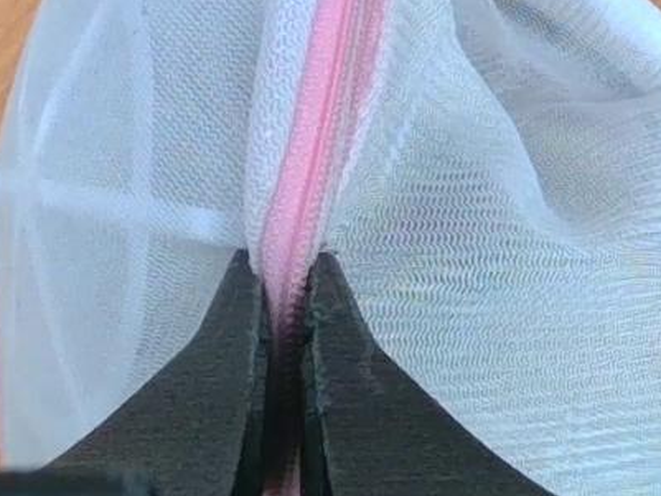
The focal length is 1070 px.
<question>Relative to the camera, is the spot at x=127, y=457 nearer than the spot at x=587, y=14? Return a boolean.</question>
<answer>true</answer>
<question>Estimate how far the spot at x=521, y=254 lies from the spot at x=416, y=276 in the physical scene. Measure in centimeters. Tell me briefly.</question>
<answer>Close to 1.8 cm.</answer>
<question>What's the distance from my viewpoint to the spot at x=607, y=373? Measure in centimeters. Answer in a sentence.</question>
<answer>Its depth is about 16.8 cm.</answer>
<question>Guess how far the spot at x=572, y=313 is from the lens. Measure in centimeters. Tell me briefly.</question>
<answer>Estimated at 16.6 cm.</answer>
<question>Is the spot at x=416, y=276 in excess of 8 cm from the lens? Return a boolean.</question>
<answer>true</answer>
